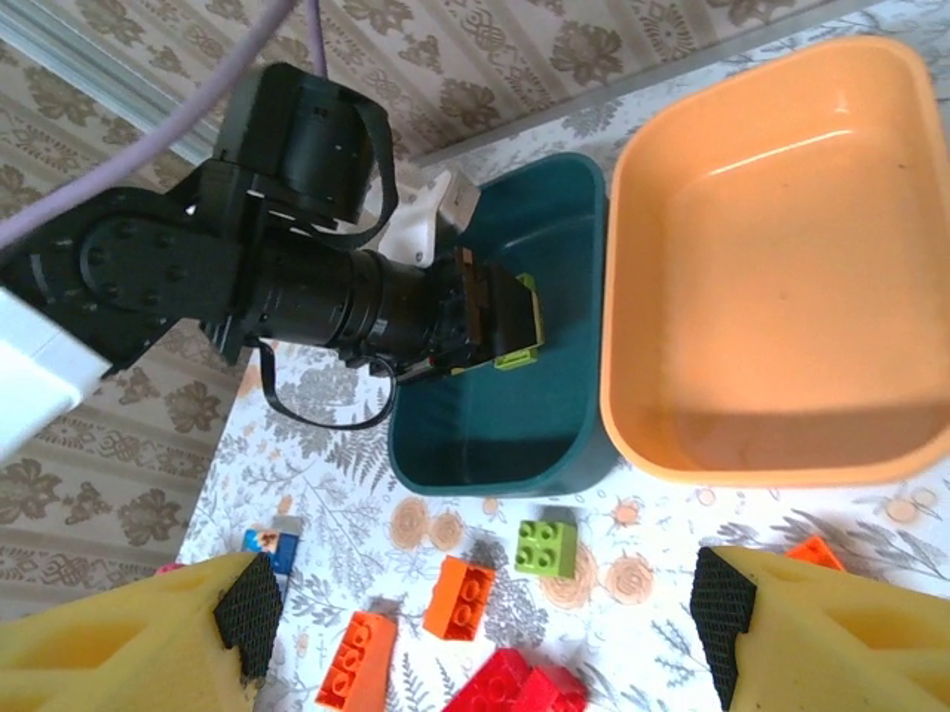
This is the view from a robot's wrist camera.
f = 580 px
Query: The orange bin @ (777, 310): left or right of the hand?
Result: right
Query: How far laterally do the gripper fingers have to travel to be aligned with the small orange lego @ (463, 586)?
Result: left: 0.010m
Query: How far ahead, along the approach direction, is the orange bin from the gripper fingers?
Result: approximately 0.245m
Query: How far is the small orange lego @ (463, 586) in front of your fingers, counting only the gripper's forward direction?
Result: approximately 0.205m
